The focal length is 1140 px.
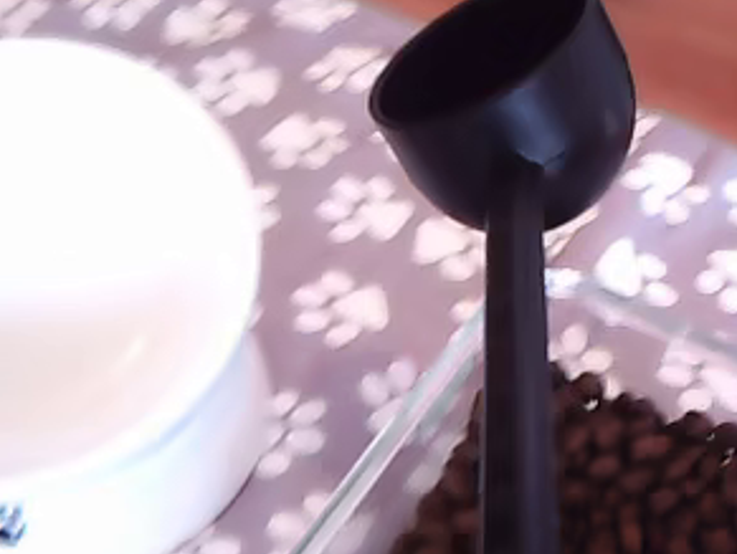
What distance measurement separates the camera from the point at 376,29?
49.4 centimetres

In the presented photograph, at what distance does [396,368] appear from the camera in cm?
36.8

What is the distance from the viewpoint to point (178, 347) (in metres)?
0.299

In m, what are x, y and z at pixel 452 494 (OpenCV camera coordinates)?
(0.021, 0.055, 0.286)

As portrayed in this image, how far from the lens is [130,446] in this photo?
0.279m

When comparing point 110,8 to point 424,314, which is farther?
point 110,8

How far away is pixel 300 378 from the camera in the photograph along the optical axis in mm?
366

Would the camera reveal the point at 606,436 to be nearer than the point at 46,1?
Yes

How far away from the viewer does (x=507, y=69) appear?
0.693 feet

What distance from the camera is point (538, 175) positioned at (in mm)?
194

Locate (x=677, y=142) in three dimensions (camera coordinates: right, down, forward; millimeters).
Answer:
(118, -52, 436)

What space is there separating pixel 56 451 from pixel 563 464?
0.124 meters

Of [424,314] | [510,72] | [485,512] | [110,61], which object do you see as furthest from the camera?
[424,314]

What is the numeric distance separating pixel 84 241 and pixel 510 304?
0.204 metres

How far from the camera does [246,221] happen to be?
303mm

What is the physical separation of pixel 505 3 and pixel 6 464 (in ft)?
0.524

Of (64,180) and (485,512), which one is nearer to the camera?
(485,512)

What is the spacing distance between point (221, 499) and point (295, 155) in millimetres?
156

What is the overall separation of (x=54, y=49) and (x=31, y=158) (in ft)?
0.101

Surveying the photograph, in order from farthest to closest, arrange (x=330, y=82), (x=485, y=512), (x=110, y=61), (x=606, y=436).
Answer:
(x=330, y=82) > (x=110, y=61) > (x=606, y=436) > (x=485, y=512)

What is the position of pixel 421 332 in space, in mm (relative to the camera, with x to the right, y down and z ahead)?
(17, 18, 378)

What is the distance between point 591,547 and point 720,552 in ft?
0.105

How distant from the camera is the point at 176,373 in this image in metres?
0.289
